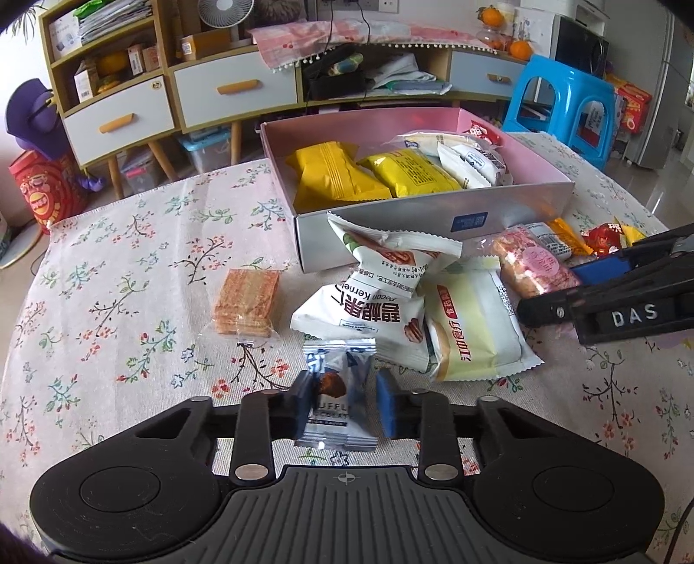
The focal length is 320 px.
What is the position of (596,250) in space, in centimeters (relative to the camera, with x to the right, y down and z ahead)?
(21.1, -4.2, 21.4)

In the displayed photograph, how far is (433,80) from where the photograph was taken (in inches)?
37.08

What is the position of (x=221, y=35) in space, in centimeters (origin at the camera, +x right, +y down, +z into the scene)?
(-37.9, -78.9, 67.0)

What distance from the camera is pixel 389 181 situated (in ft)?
0.789

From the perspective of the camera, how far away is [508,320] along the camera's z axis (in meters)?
0.167

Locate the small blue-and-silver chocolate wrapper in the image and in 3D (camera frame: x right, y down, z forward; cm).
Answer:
(337,393), at (-0.5, 4.1, 13.8)

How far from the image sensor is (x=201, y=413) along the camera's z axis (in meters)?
0.082

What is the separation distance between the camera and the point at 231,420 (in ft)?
0.288

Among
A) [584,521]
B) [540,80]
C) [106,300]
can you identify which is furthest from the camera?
[540,80]

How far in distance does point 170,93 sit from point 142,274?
0.850m

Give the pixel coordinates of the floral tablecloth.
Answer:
(130,278)

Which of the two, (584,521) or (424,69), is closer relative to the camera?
(584,521)

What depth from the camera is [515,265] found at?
18.9cm

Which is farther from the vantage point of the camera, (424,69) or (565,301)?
(424,69)

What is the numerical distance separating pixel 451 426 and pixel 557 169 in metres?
0.288

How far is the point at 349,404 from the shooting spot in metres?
0.135

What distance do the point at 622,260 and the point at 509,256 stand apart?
8.4 cm

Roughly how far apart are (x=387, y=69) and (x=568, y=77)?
63.5 cm

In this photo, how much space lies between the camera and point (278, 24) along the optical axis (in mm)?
775
